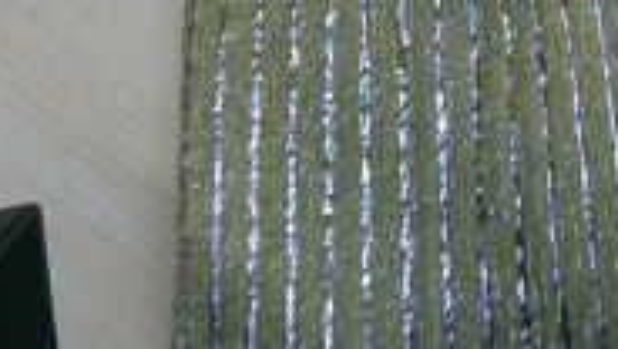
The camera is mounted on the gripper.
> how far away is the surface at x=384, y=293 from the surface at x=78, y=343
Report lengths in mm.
Around 57 mm.
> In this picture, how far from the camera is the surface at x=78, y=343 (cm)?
Around 13.5 cm.
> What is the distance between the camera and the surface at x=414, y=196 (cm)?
Around 13.9 cm.
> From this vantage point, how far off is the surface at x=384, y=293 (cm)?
Around 13.5 cm.
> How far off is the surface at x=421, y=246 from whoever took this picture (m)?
Around 0.137 m.
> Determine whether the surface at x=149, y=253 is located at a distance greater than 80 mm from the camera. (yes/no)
Yes.
